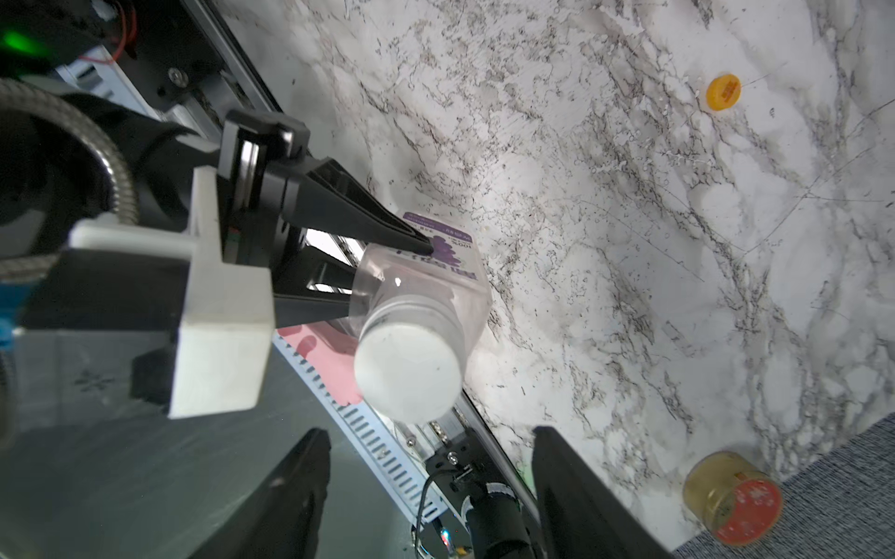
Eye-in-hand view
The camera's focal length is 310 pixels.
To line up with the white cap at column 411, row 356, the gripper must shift left.
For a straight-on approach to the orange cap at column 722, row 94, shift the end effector 28.4 cm right and 9.6 cm up.
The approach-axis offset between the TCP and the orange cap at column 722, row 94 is 29.2 cm.
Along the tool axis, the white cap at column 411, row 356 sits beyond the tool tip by 3.2 cm.
